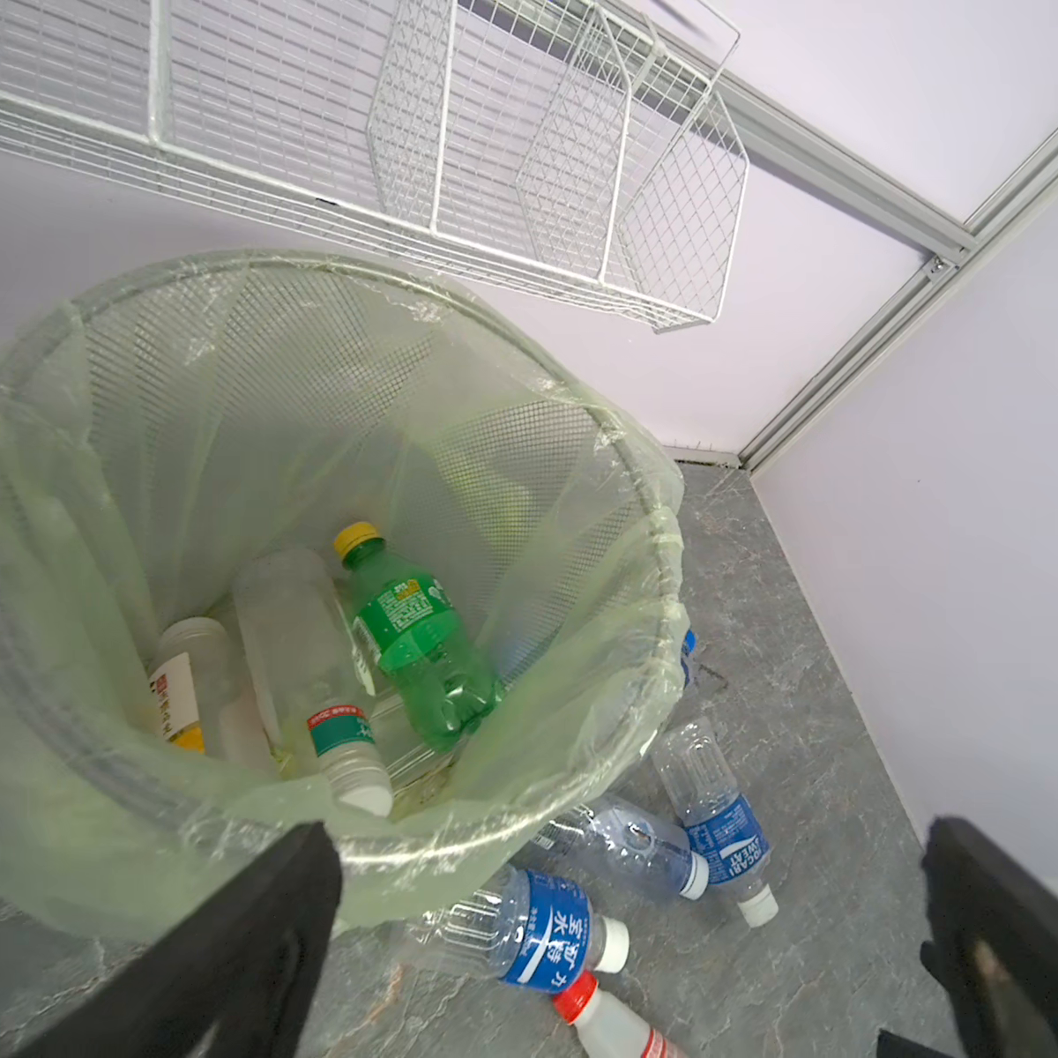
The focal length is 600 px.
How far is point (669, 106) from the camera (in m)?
0.454
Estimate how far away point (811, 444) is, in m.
0.877
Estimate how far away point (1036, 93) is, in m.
0.563
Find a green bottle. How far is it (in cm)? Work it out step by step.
Position in the image: (410, 629)
Opposite edges: (373, 655), (452, 605)
Apparent span = sqrt((452 - 373)^2 + (655 - 605)^2) = 93 px
Physical span ≈ 6.0 cm
Depth = focal length * physical span / apparent span = 600 * 6.0 / 93 = 38.7 cm
